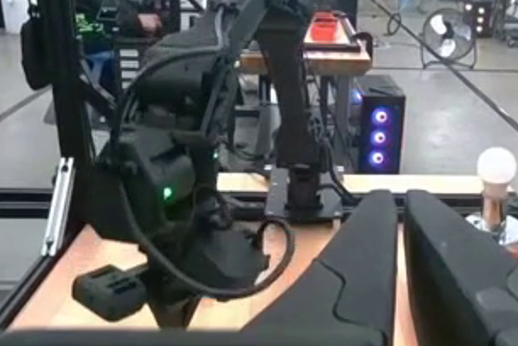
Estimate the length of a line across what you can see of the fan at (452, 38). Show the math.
True size ≈ 52.5 cm
Edge pixels: (422, 38), (473, 38)
Apparent size = 473 - 422 = 51 px
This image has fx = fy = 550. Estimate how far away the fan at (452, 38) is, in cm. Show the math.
Depth = focal length × true size / apparent size = 550 × 52.5 / 51 = 566.2 cm
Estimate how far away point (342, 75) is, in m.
2.29
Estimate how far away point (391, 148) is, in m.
3.21
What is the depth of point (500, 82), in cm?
525.7
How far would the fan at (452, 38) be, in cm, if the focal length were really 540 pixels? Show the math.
Depth = focal length × true size / apparent size = 540 × 52.5 / 51 = 555.9 cm
